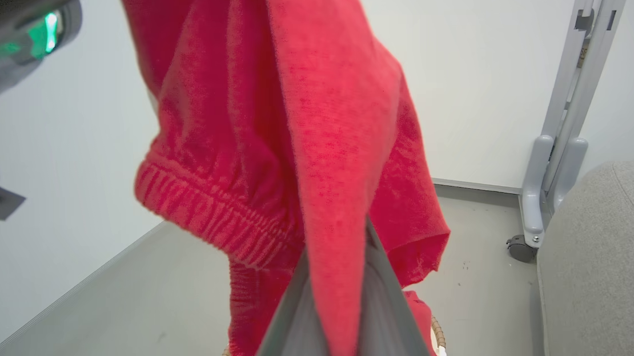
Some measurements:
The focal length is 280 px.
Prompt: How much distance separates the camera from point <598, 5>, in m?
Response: 0.474m.

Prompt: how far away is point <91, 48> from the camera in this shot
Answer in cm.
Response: 63.1cm.

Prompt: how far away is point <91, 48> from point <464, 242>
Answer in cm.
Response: 98.3cm.

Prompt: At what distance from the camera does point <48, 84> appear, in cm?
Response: 58.3cm.

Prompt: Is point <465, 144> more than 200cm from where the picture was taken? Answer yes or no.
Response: No.

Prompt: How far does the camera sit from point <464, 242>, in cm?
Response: 68.2cm.

